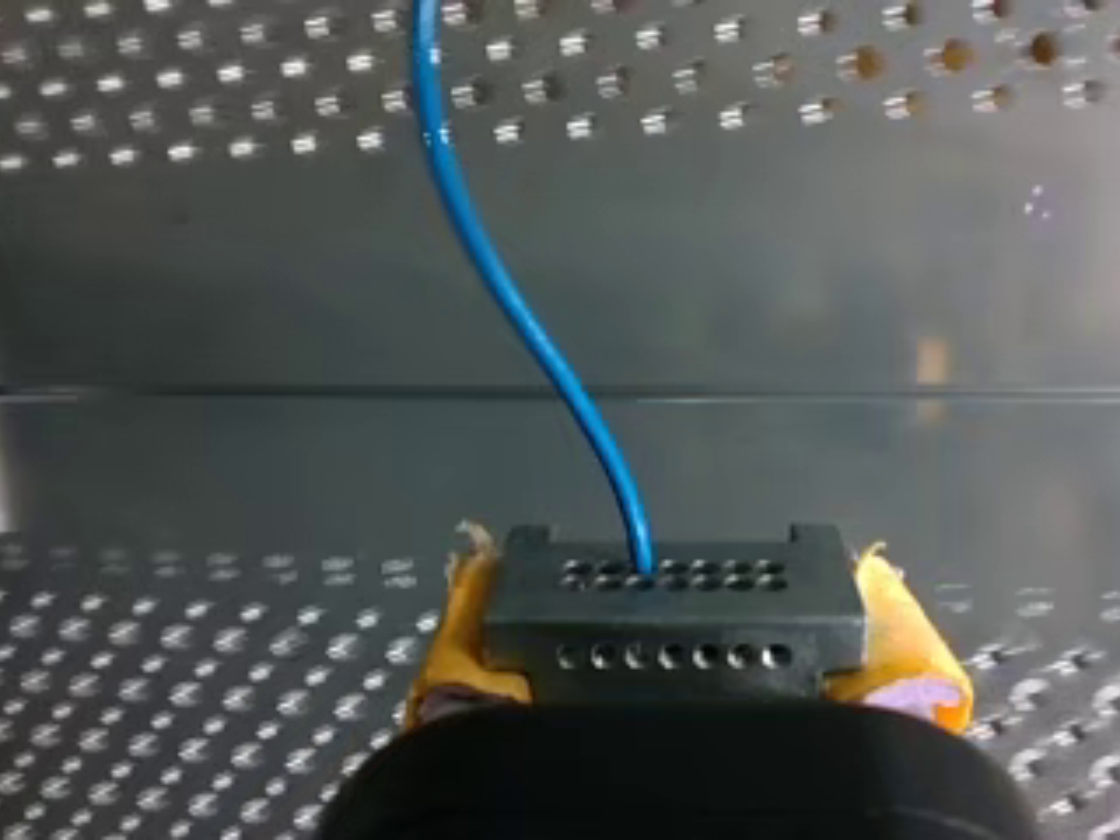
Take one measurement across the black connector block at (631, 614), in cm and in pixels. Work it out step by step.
True span ≈ 4.0 cm
Endpoints: (488, 614), (862, 614)
Span in pixels = 862 - 488 = 374 px
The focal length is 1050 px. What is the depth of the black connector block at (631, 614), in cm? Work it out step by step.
Distance = focal length × true span / span in pixels = 1050 × 4.0 / 374 = 11.2 cm
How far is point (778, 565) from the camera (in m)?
0.12
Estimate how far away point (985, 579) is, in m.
0.27
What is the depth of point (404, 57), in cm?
27.9
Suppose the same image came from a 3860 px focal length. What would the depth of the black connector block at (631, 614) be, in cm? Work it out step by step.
Distance = focal length × true span / span in pixels = 3860 × 4.0 / 374 = 41.3 cm
